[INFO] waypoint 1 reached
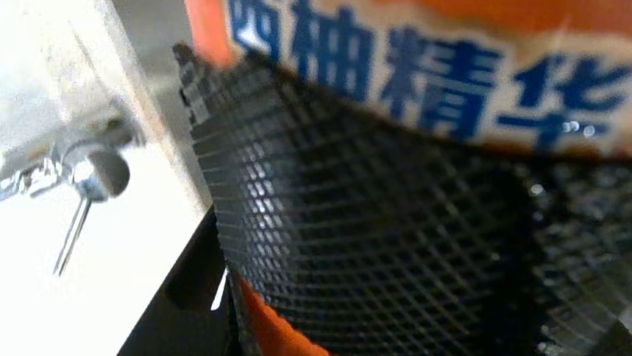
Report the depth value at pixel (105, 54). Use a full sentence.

The scene depth at pixel (105, 54) is 41.8 centimeters.

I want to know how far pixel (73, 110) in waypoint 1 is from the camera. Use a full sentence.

Seen from the camera, pixel (73, 110) in waypoint 1 lies at a depth of 45.9 centimeters.

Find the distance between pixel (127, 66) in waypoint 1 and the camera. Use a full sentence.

The photo places pixel (127, 66) in waypoint 1 at a depth of 40.2 centimeters.

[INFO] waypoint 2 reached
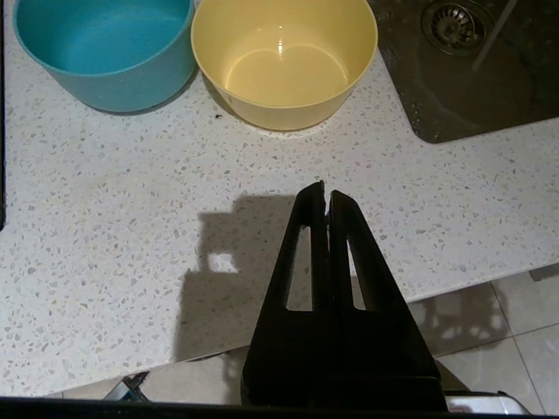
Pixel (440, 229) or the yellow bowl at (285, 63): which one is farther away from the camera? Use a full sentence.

Between the yellow bowl at (285, 63) and pixel (440, 229), the one that lies farther from the camera is the yellow bowl at (285, 63).

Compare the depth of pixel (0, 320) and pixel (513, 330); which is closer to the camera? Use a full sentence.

In the comparison between pixel (0, 320) and pixel (513, 330), the closer to the camera is pixel (0, 320).

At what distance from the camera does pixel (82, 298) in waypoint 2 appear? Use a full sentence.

From the lens, pixel (82, 298) in waypoint 2 is about 25.1 centimeters away.

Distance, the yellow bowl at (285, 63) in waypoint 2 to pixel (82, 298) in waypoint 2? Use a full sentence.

The Euclidean distance from the yellow bowl at (285, 63) in waypoint 2 to pixel (82, 298) in waypoint 2 measures 22.7 centimeters.

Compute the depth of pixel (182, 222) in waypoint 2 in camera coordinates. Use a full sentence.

Relative to the camera, pixel (182, 222) in waypoint 2 sits at a depth of 26.5 centimeters.

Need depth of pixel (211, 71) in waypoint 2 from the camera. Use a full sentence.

Pixel (211, 71) in waypoint 2 sits 27.9 centimeters from the camera.

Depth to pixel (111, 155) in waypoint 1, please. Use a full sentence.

Pixel (111, 155) in waypoint 1 has a depth from the camera of 38.6 centimeters.

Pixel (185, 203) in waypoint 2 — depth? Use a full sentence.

The depth of pixel (185, 203) in waypoint 2 is 26.9 centimeters.

